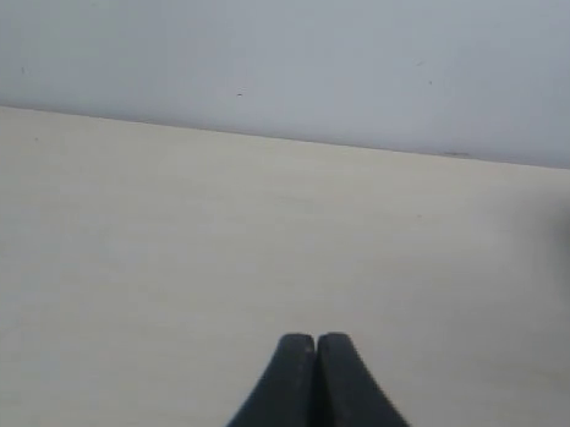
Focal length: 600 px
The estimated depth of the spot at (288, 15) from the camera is 59 cm.
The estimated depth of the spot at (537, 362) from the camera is 38 cm.
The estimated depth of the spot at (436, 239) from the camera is 50 cm.
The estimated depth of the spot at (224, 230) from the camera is 48 cm.
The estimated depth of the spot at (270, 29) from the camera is 60 cm.
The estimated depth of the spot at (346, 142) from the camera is 66 cm.
